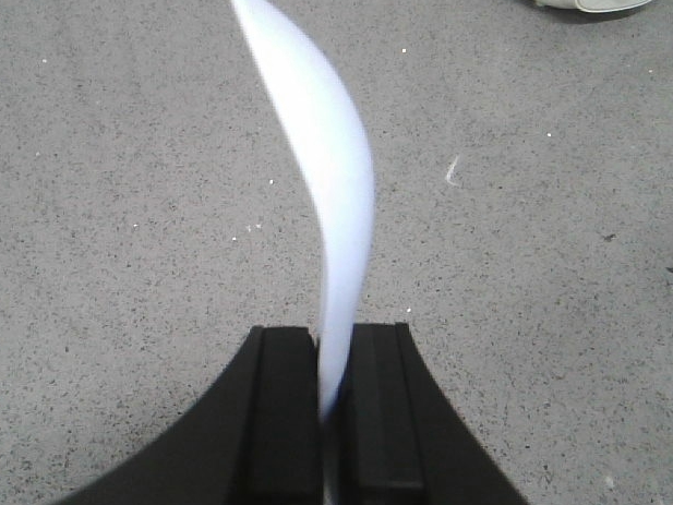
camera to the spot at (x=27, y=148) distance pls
About 44.1 cm.
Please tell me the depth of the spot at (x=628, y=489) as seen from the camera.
About 37.0 cm.
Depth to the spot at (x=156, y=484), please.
About 6.6 cm.
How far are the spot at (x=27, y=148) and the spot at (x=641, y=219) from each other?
About 53.1 cm.
